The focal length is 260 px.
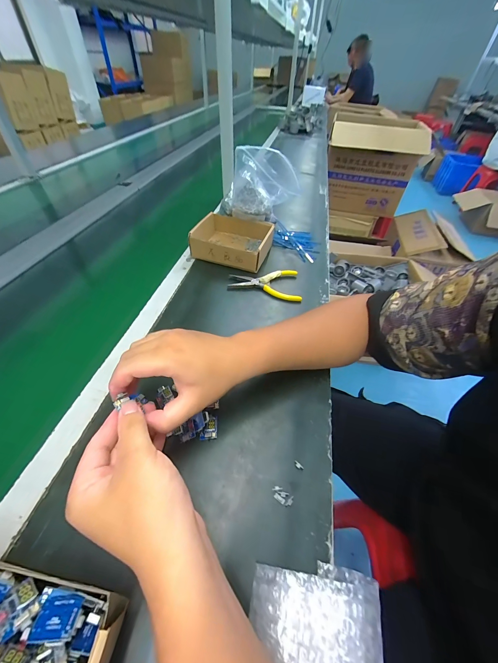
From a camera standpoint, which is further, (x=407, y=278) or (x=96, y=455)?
(x=407, y=278)

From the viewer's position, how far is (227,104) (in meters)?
0.729

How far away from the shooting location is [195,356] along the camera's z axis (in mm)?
256

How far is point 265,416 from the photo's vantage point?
1.146 feet

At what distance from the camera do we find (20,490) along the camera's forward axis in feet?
0.903

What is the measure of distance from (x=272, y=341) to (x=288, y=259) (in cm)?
36.9

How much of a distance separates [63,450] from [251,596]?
0.252m

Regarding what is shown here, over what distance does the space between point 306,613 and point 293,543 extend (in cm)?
5.4

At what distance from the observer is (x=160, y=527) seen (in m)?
0.175

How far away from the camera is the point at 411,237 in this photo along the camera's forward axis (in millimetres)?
1374

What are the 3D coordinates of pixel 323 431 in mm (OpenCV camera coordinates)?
(98, 132, 338)

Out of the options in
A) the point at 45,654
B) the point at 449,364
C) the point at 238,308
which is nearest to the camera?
the point at 45,654

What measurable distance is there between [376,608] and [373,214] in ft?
6.287

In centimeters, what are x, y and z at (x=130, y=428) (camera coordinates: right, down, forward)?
(-9.8, 8.0, 21.2)

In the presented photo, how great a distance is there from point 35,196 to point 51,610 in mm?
1323

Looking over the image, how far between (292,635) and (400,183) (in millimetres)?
1943

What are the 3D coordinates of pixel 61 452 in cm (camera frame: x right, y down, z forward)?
(-22.0, 14.3, 30.0)

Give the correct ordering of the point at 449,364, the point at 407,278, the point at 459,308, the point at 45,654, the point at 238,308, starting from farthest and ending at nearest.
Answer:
the point at 407,278 → the point at 238,308 → the point at 449,364 → the point at 459,308 → the point at 45,654

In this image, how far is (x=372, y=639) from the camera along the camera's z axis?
198 millimetres

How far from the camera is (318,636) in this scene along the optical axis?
0.643ft

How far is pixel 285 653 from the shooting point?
0.192 m

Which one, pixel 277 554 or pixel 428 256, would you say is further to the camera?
pixel 428 256

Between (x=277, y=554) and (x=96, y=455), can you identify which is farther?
(x=277, y=554)
